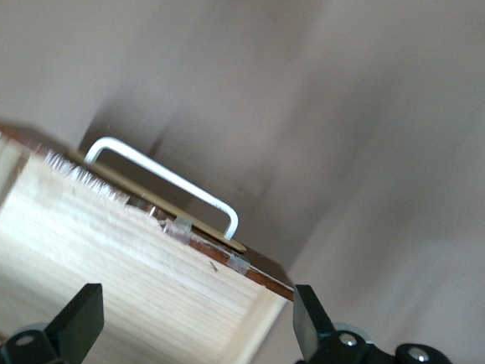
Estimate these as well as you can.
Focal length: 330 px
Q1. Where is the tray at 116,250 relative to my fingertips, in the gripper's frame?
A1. Left 105 mm, then down 45 mm, then forward 195 mm.

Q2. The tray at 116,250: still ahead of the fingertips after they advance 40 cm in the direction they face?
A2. No.

